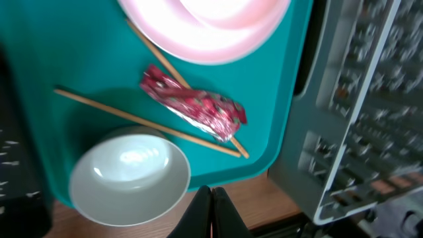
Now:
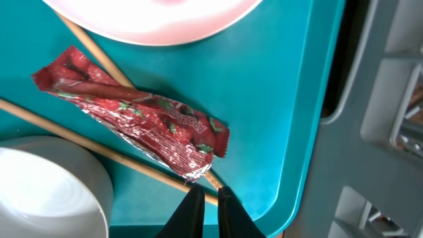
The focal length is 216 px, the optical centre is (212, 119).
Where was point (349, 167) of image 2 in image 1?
[310, 121]
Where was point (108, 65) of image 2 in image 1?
[177, 75]
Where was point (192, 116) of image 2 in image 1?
[227, 102]
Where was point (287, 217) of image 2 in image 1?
[274, 155]
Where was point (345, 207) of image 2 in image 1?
[308, 142]
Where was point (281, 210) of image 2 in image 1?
[270, 152]
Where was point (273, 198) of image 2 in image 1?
[265, 146]
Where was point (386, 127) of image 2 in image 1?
[327, 100]
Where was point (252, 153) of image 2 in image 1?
[255, 120]
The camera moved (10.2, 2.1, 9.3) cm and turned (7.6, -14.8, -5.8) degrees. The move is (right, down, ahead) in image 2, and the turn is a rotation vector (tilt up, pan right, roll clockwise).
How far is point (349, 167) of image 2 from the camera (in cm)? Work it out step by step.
Same point in image 1: (310, 121)
Lens distortion: small
With the camera's turn undone = (310, 121) rotated by (-7.6, 14.8, 5.8) degrees = (388, 168)
Parallax in x = 388 − 349 = 39 px
Pixels from centre = 388 − 212 = 176 px
Depth = (focal length × move right − pixels from centre × move ahead) / parallax = (216 × 10.2 − 176 × 9.3) / 39 = (2203.2 − 1636.8) / 39 = 566.4 / 39 = 14.5 cm
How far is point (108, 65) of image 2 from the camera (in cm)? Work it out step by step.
Same point in image 1: (177, 75)
Lens distortion: small
With the camera's turn undone = (177, 75) rotated by (-7.6, 14.8, 5.8) degrees = (236, 104)
Parallax in x = 236 − 108 = 128 px
Pixels from centre = 236 − 212 = 24 px
Depth = (focal length × move right − pixels from centre × move ahead) / parallax = (216 × 10.2 − 24 × 9.3) / 128 = (2203.2 − 223.2) / 128 = 1980 / 128 = 15.5 cm
